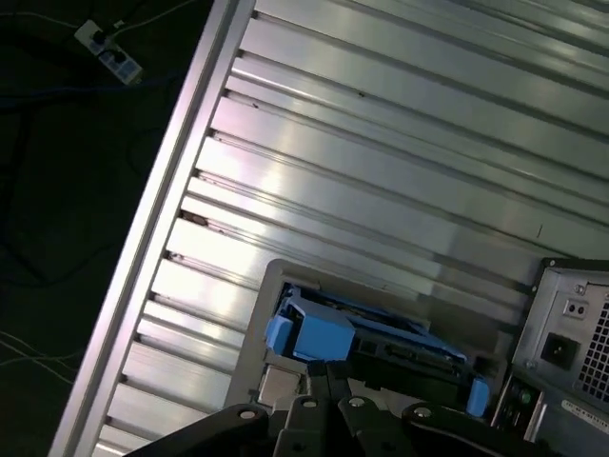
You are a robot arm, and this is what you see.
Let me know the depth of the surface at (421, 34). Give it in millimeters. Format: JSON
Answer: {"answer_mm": 358}
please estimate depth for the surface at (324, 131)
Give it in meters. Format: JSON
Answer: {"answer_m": 0.355}
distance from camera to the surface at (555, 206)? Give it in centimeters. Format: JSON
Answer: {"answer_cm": 35.2}
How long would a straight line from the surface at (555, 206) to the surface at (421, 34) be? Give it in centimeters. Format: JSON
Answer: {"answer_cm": 20.6}
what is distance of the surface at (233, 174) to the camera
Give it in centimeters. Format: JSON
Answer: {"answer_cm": 35.1}
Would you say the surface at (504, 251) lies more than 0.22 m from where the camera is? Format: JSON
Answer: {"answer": true}
